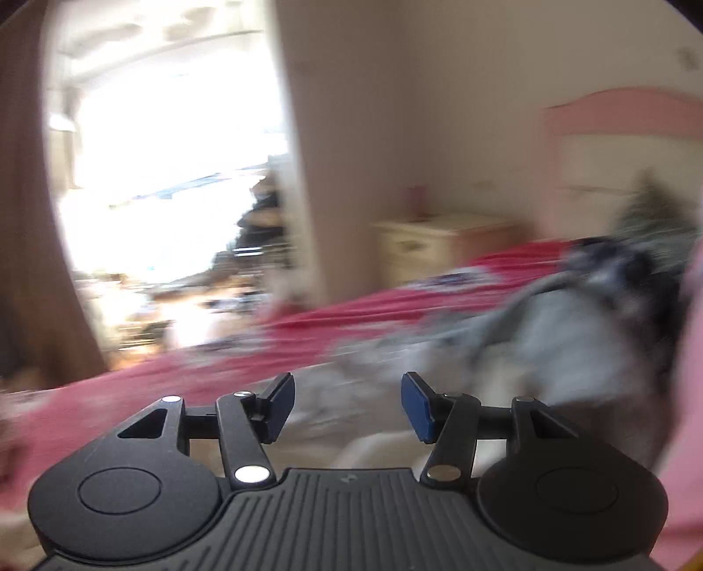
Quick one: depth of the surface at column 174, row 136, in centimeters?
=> The depth is 232.9 cm.
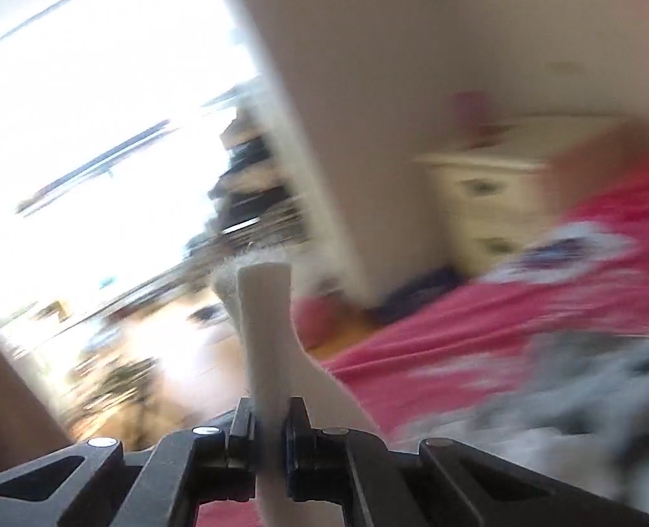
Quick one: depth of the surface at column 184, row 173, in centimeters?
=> The depth is 270.1 cm.
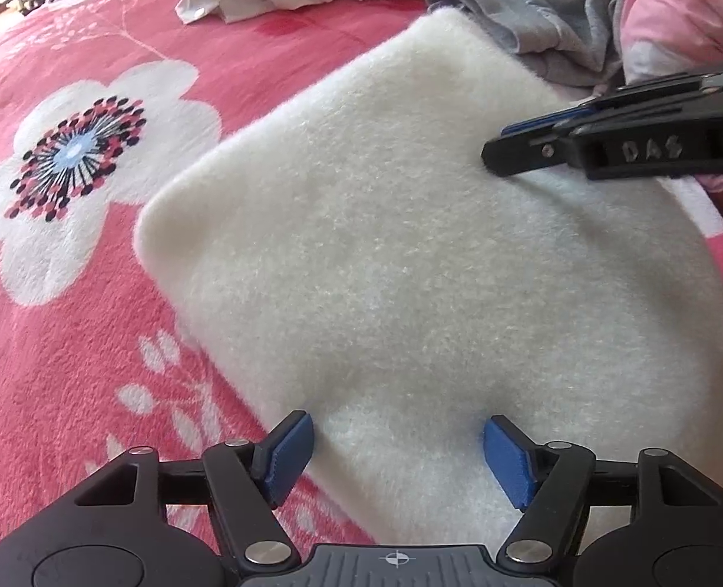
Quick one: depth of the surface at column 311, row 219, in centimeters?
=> The depth is 16.1 cm.
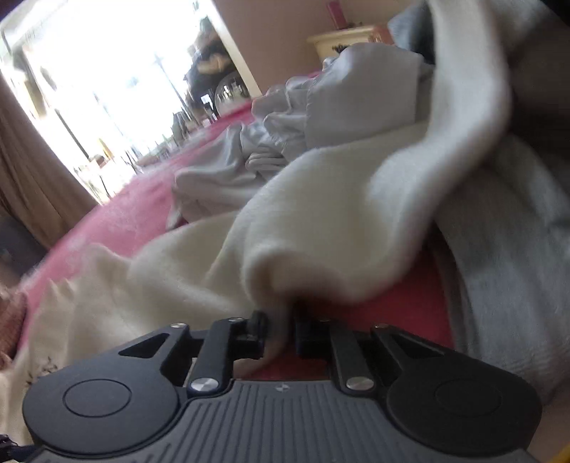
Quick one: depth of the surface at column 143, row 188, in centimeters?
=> The depth is 44.6 cm.
